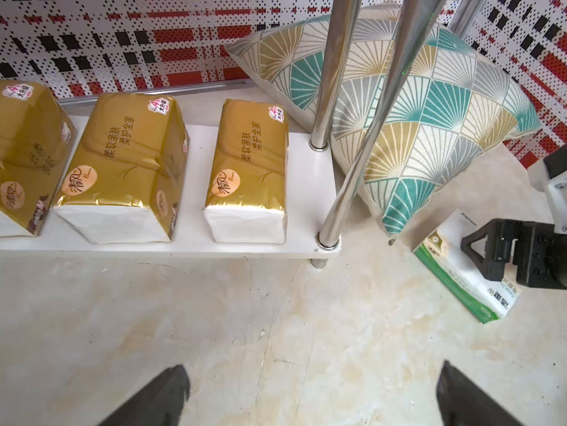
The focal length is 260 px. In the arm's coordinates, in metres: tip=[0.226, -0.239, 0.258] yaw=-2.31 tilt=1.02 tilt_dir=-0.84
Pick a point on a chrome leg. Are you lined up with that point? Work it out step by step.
Chrome leg: pixel (419, 16)
Spot straight below the gripper: (273, 393)
Error right in the picture ≈ 0.045 m
Error up in the picture ≈ 0.140 m
Picture right, in the arm's axes = (cos(yaw), sin(yaw)) = (cos(-2.31), sin(-2.31)) = (-0.674, -0.739)
Picture up, in the arm's axes = (-sin(yaw), cos(yaw)) = (0.739, -0.674)
Move = error right · picture right + error up · picture up = 0.045 · (-0.674, -0.739) + 0.140 · (0.739, -0.674) = (0.073, -0.128) m
New position = tip + move = (0.226, -0.239) + (0.073, -0.128) = (0.299, -0.367) m
Length of the move = √(0.073² + (-0.128)²) = 0.147 m
Lined up (within 0.02 m)? 0.147 ≥ 0.02, so no
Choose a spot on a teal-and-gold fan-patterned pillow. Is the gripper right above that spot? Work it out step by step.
Teal-and-gold fan-patterned pillow: pixel (461, 108)
Spot straight below the gripper: (273, 393)
Error right in the picture ≈ 0.231 m
Error up in the picture ≈ 0.321 m
Picture right, in the arm's axes = (cos(yaw), sin(yaw)) = (cos(-2.31), sin(-2.31)) = (-0.674, -0.739)
Picture up, in the arm's axes = (-sin(yaw), cos(yaw)) = (0.739, -0.674)
Move = error right · picture right + error up · picture up = 0.231 · (-0.674, -0.739) + 0.321 · (0.739, -0.674) = (0.082, -0.387) m
New position = tip + move = (0.226, -0.239) + (0.082, -0.387) = (0.308, -0.626) m
Length of the move = √(0.082² + (-0.387)²) = 0.396 m
Lined up (within 0.02 m)? 0.396 ≥ 0.02, so no
